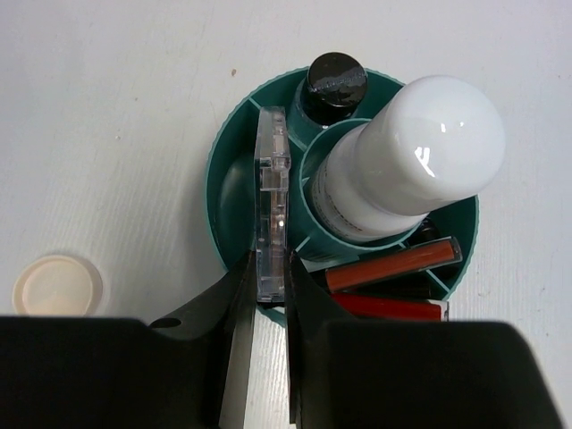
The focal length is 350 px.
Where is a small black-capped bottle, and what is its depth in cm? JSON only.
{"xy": [332, 89], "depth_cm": 16.2}
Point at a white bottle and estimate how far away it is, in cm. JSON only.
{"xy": [430, 151], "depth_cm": 9.0}
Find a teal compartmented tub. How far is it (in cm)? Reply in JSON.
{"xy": [231, 160], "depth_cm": 21.9}
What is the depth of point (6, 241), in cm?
23.9
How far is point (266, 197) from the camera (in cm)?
13.0
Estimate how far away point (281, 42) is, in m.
0.295
